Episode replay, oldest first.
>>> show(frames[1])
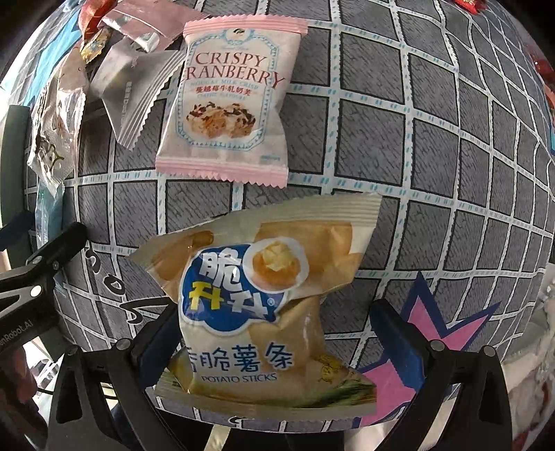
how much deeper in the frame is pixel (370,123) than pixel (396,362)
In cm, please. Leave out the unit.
2.1
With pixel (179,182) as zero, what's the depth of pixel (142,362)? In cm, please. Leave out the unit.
-4.8
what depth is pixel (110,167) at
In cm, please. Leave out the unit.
10.0
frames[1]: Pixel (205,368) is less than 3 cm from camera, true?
No.
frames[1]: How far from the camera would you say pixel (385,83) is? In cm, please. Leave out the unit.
8.2
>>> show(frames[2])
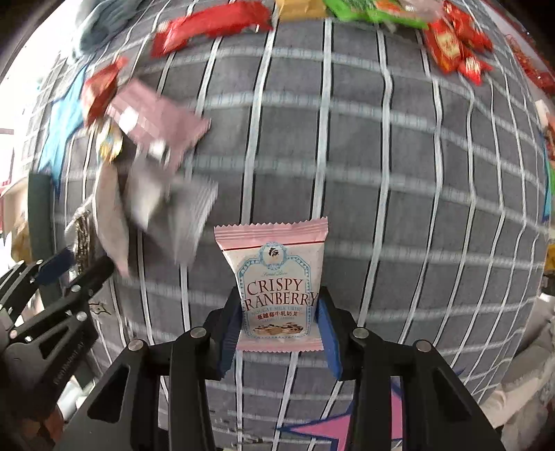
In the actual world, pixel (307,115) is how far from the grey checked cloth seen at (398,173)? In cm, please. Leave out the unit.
8.7
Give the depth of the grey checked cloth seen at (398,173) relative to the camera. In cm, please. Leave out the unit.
14.9
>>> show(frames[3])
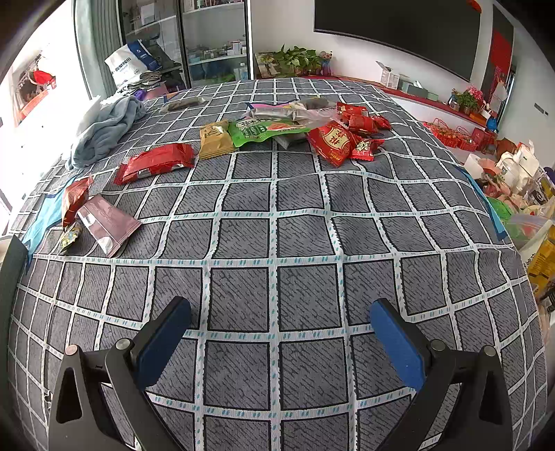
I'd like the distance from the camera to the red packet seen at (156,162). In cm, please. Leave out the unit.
16.6
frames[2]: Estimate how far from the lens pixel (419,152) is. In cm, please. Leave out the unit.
14.3
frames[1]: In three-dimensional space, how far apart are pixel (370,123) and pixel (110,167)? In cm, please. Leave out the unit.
15.7
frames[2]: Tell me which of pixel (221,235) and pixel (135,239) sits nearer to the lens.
pixel (221,235)
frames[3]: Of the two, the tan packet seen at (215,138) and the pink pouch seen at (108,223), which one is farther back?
tan packet
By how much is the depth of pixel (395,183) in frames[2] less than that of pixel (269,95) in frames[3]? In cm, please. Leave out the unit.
15.3
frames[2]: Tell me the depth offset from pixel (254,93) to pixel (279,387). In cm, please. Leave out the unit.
4.9
